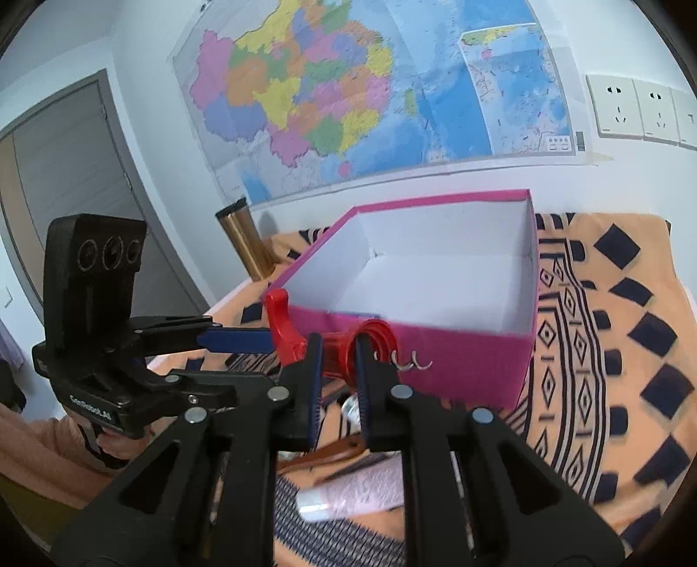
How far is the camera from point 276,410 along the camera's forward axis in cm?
7.3

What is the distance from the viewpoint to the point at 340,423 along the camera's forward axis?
0.25 metres

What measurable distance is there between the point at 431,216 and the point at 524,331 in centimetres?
21.6

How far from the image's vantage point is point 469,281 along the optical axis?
1.126ft

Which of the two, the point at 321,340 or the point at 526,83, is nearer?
the point at 321,340

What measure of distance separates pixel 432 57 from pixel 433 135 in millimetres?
128

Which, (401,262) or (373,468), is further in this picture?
(401,262)

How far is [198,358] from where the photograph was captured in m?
0.44

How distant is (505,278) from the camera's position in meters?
0.31

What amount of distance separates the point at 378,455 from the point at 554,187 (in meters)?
0.41

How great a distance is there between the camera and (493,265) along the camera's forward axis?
34.3 centimetres

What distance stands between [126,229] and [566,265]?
488mm

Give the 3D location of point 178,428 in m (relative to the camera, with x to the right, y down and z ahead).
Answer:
(-0.045, 0.044, 0.057)

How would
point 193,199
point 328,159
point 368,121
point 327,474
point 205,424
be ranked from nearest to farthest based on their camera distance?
point 205,424 → point 327,474 → point 368,121 → point 328,159 → point 193,199

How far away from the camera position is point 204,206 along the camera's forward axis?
0.93 m

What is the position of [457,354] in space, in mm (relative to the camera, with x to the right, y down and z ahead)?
(87, 59, 177)

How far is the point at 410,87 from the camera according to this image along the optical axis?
323mm

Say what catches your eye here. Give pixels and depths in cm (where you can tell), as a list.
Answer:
- red barrel [338,362]: 12.1 cm
- metal spiral [411,364]: 21.5 cm
- white-lined box [458,358]: 17.9 cm
- gold tumbler [246,240]: 60.6 cm
- orange patterned cloth [610,349]
